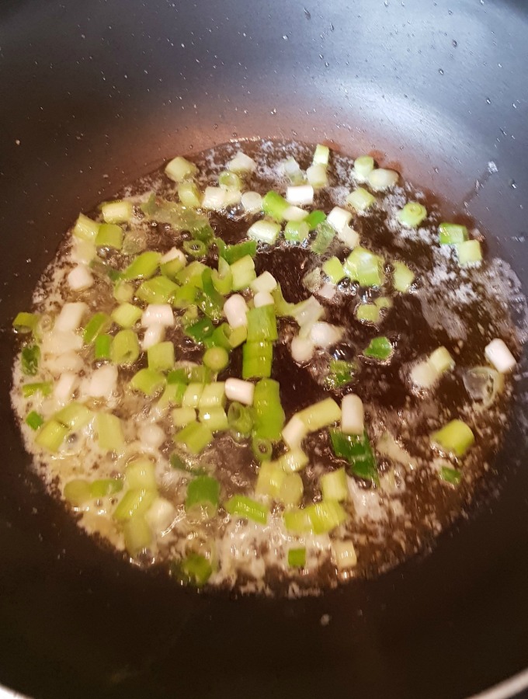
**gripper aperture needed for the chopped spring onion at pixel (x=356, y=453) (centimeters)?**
1.0 cm

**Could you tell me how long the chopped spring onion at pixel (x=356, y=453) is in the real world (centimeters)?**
2.4 cm

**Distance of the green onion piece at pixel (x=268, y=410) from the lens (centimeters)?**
24.1 cm

